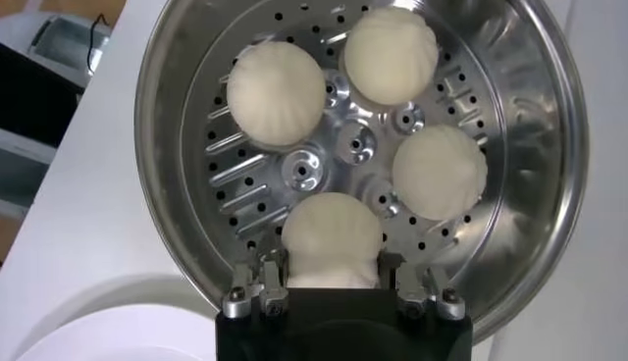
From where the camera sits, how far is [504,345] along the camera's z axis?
0.428 metres

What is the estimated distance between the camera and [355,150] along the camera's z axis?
27.1cm

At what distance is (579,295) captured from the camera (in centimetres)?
45.0

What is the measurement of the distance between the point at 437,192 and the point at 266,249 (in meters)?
0.138

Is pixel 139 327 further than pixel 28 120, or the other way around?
pixel 28 120

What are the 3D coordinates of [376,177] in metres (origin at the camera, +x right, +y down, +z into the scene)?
(0.049, -0.004, 0.272)

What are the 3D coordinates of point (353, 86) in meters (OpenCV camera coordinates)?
(0.031, -0.081, 0.274)

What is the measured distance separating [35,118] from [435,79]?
2.897ft

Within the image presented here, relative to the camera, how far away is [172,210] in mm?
191

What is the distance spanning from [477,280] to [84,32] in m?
1.146

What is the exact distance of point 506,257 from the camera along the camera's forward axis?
24.5cm

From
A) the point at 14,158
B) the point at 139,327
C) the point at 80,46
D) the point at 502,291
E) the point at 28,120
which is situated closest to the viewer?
the point at 502,291

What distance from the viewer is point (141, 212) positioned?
1.244 ft

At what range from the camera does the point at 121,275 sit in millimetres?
369

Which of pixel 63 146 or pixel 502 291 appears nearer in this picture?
pixel 502 291

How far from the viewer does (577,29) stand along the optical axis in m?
0.492

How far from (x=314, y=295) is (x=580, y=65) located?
0.569m
